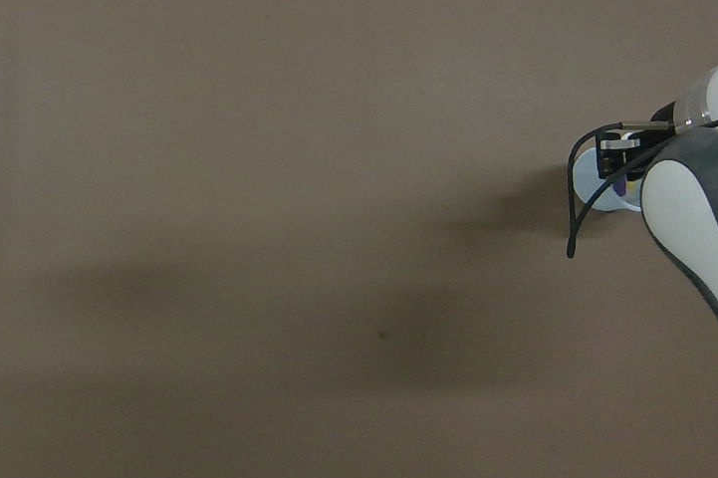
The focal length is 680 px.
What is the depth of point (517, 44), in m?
0.901
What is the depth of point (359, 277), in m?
0.859
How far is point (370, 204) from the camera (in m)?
0.874
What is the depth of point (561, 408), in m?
0.840
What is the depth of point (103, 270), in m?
0.854
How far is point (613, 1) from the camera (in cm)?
92.0
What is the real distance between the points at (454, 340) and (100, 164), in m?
0.500
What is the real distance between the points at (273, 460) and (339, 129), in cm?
41.5
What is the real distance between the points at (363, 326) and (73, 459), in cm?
38.7
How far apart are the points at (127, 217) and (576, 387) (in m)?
0.597
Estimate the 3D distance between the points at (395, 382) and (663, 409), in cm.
33.2
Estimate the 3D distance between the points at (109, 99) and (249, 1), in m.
0.227
